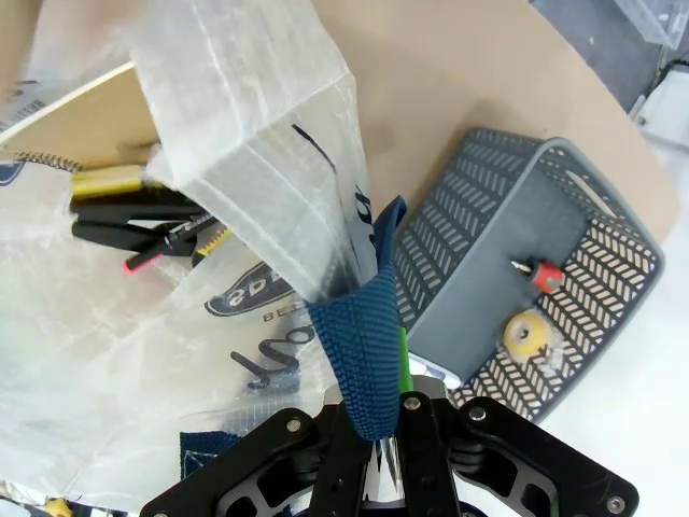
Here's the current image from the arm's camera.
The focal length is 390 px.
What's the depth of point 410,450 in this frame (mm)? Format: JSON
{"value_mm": 81}
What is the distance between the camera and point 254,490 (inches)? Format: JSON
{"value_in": 3.2}
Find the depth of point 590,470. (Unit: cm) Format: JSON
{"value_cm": 6.8}
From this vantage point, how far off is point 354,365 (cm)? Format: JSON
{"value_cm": 8.5}
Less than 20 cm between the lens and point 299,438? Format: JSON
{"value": true}
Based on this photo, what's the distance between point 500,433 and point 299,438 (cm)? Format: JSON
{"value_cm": 5.1}
